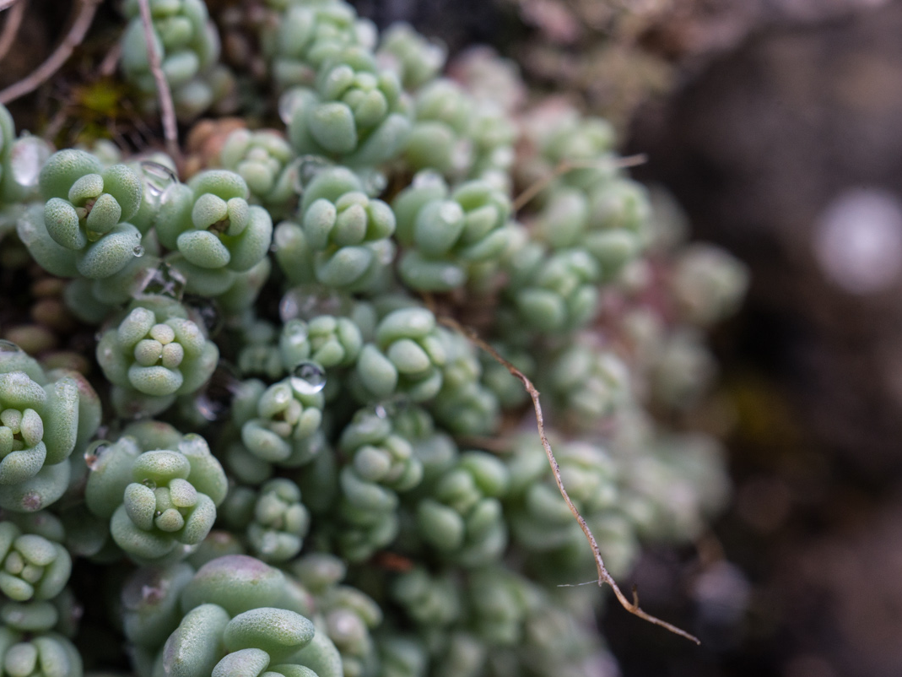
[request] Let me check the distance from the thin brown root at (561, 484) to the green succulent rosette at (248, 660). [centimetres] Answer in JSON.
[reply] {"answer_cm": 2.6}
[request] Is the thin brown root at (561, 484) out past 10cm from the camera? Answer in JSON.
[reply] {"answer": false}
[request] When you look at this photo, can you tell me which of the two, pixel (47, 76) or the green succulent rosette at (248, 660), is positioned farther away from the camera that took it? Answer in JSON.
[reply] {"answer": "pixel (47, 76)"}
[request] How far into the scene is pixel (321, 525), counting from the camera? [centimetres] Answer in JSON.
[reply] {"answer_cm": 7.3}
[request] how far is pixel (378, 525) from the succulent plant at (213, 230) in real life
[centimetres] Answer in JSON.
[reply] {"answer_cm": 2.4}
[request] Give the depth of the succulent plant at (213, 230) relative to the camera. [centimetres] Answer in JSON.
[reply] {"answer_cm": 6.2}
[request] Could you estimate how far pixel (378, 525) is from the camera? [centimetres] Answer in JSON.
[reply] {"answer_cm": 7.2}
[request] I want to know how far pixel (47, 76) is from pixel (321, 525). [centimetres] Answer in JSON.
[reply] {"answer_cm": 3.9}
